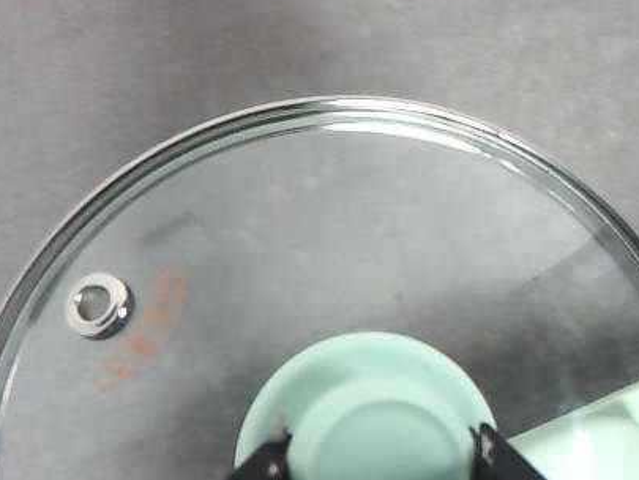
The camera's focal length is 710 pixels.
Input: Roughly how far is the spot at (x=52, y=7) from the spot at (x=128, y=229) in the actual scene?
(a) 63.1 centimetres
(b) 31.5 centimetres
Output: (b) 31.5 centimetres
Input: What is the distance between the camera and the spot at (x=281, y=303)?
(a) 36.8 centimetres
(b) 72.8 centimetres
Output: (a) 36.8 centimetres
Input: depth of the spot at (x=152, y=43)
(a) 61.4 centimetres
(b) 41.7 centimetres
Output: (b) 41.7 centimetres
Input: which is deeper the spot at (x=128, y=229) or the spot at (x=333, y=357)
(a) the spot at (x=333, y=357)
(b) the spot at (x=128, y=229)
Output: (b) the spot at (x=128, y=229)
